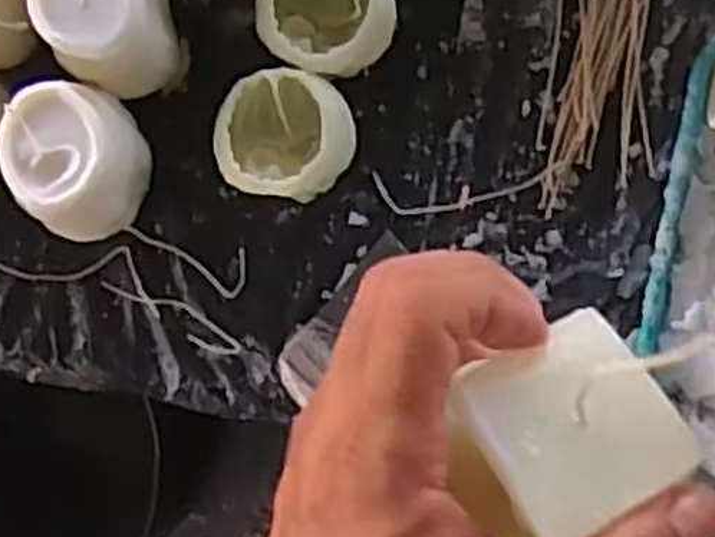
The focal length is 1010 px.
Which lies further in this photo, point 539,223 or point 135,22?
point 539,223

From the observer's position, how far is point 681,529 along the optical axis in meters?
0.247

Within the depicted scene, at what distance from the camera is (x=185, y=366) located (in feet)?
1.981

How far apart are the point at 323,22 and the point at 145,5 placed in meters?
0.109

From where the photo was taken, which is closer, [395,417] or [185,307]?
[395,417]

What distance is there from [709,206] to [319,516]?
41.3 centimetres

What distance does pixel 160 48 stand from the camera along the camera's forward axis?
1.810ft

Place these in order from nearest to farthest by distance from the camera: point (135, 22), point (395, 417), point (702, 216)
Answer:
point (395, 417), point (135, 22), point (702, 216)

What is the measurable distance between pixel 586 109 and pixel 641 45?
0.167 feet

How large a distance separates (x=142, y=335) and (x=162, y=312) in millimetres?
19

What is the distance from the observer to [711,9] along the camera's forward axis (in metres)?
0.591

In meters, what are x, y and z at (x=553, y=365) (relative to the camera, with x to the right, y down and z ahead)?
(0.051, 0.025, 0.266)

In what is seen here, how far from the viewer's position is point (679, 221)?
584 millimetres

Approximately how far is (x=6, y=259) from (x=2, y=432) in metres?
0.467

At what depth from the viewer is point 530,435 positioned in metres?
0.254

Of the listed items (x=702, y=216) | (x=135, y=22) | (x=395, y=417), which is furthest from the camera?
(x=702, y=216)

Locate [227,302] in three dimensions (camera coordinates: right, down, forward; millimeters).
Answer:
(-78, 20, 605)

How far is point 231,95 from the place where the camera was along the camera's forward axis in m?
0.552

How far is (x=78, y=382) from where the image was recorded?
632 mm

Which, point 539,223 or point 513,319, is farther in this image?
point 539,223

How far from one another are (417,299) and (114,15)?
0.335m

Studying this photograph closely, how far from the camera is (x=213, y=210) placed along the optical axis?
1.994 ft

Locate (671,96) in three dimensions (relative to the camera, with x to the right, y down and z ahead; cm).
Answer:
(18.7, -10.2, 59.9)
